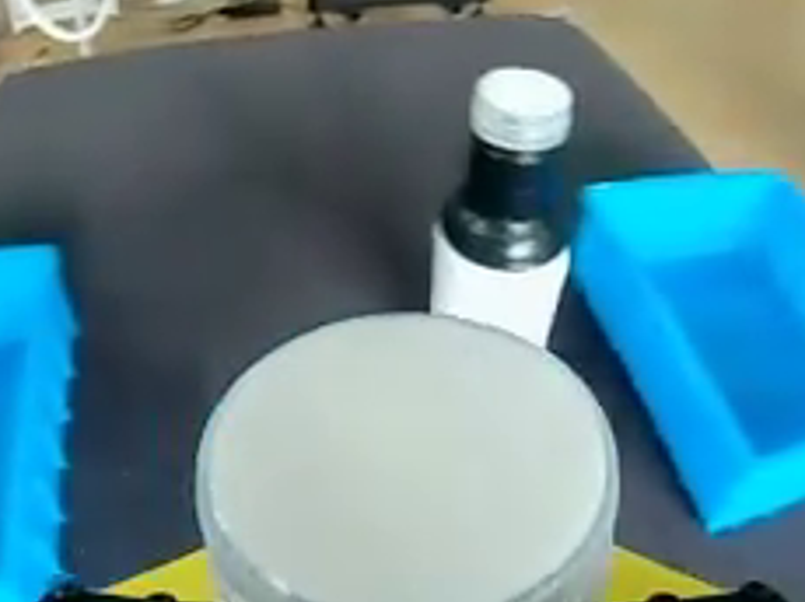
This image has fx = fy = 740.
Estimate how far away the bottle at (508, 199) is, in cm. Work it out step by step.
Actual span: about 5.1 cm
Edge pixels: (461, 185), (569, 217)
Span in pixels = sqrt((569 - 461)^2 + (217 - 185)^2) = 113 px
Distance = focal length * actual span / span in pixels = 740 * 5.1 / 113 = 33.4 cm
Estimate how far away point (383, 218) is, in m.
0.552
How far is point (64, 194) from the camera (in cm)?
55.0
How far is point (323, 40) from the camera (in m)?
0.780
